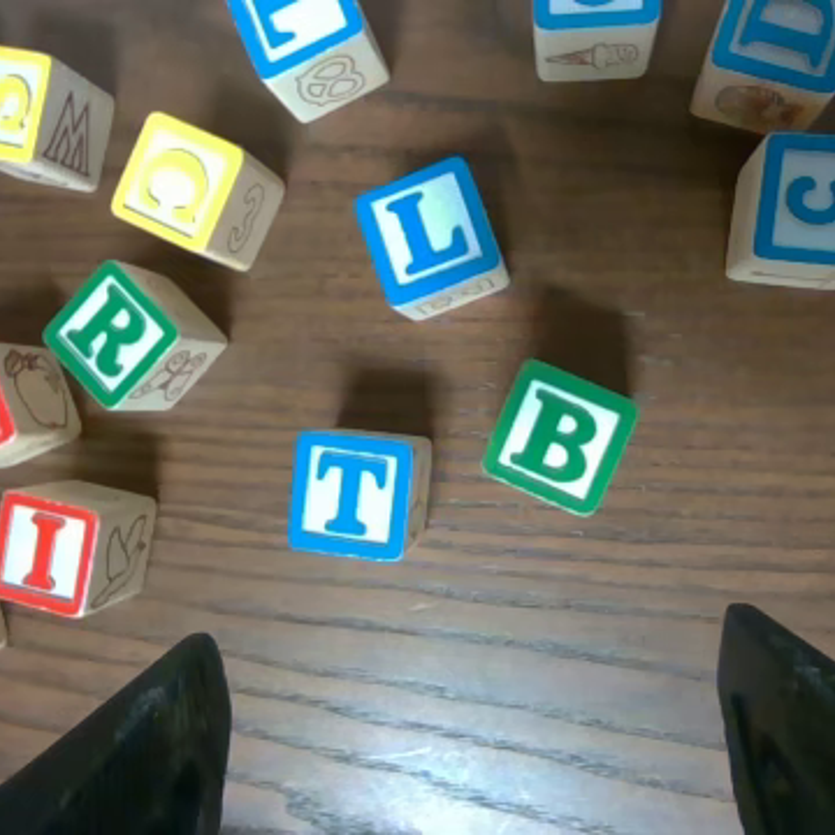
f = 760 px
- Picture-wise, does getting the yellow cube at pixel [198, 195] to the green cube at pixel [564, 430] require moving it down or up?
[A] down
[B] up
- [A]
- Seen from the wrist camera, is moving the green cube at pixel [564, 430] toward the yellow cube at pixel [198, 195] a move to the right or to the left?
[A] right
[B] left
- [B]
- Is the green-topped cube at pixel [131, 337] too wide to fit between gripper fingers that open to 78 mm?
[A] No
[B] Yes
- [A]
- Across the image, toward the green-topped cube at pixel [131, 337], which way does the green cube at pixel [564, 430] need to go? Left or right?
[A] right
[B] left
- [B]
